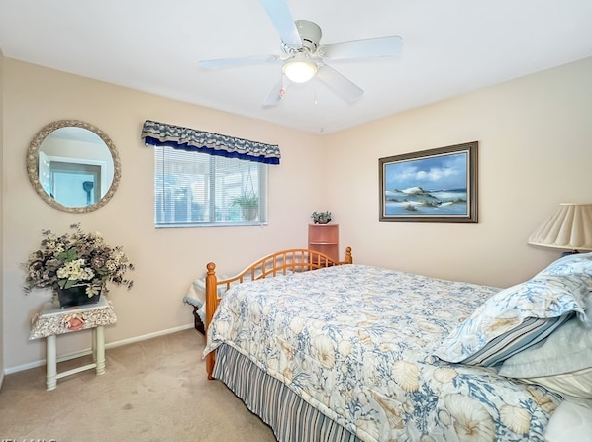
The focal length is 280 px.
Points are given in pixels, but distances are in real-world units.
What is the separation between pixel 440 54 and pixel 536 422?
242 cm

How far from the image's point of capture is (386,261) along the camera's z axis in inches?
145

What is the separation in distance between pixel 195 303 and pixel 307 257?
1.72 m

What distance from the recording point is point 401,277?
270 centimetres

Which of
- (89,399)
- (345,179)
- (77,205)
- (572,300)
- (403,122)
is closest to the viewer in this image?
(572,300)

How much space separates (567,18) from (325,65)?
1599mm

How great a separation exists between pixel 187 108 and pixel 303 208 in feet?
6.72

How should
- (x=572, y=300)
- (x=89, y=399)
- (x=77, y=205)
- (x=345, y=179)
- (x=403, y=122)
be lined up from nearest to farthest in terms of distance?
(x=572, y=300) → (x=89, y=399) → (x=77, y=205) → (x=403, y=122) → (x=345, y=179)

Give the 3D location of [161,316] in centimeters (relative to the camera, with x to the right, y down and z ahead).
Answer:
(-145, 104, 309)

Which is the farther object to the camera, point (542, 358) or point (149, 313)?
point (149, 313)

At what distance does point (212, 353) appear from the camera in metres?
2.26

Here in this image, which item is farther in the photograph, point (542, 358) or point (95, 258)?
point (95, 258)

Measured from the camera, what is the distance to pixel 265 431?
175 centimetres

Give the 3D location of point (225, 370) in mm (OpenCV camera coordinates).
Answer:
(-528, 1114, 2136)

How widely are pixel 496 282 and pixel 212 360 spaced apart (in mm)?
2708

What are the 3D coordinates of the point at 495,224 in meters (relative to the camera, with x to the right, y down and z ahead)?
(1.94, 0.04, 2.76)

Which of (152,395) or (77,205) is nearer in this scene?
(152,395)

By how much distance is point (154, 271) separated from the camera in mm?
3028

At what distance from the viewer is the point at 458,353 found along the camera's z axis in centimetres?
109

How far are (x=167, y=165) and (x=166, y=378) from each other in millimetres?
2089

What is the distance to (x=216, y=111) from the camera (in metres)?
3.43

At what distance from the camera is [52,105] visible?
2.47m

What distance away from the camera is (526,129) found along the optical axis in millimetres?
2561
